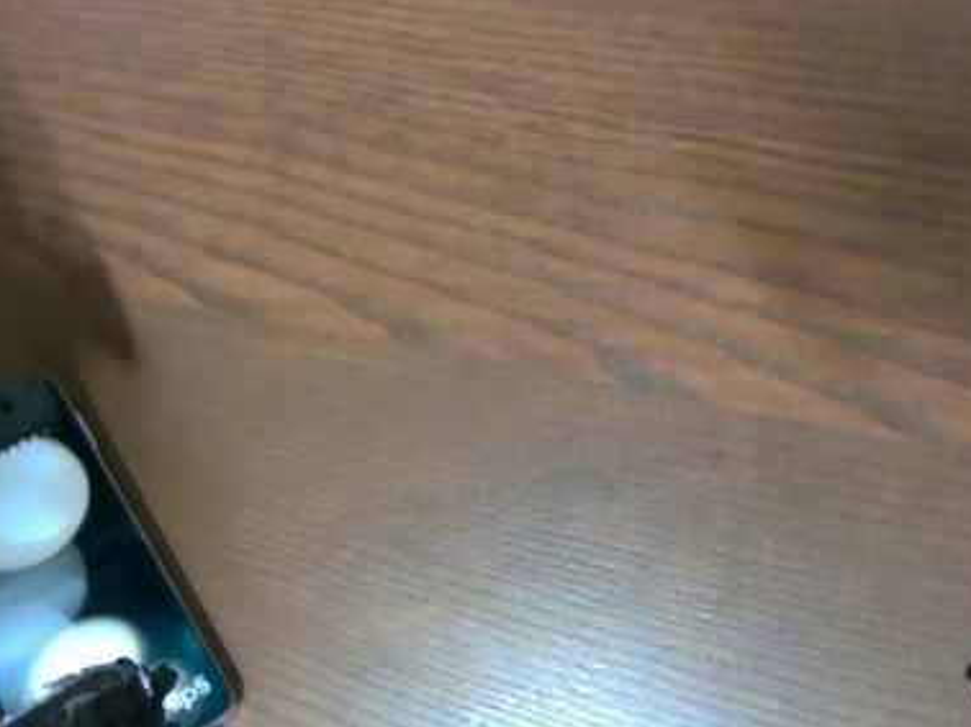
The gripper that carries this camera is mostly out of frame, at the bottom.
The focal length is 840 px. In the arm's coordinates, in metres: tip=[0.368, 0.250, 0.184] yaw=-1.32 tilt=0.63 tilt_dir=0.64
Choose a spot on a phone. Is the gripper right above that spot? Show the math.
Phone: pixel (98, 589)
Where the gripper would land: (700, 594)
Offset right in the picture ≈ -0.232 m
Offset up in the picture ≈ -0.003 m
Picture right, in the arm's axes = (cos(yaw), sin(yaw)) = (cos(-1.32), sin(-1.32)) = (0.248, -0.969)
Picture up, in the arm's axes = (-sin(yaw), cos(yaw)) = (0.969, 0.248)
Move = offset right * picture right + offset up * picture up = -0.232 * (0.248, -0.969) + (-0.003) * (0.969, 0.248) = (-0.060, 0.224) m
Target = tip + move = (0.368, 0.250) + (-0.060, 0.224) = (0.308, 0.474) m
Length of the move = sqrt((-0.060)^2 + 0.224^2) = 0.232 m
Lined up (within 0.02 m)? 0.232 >= 0.02, so no
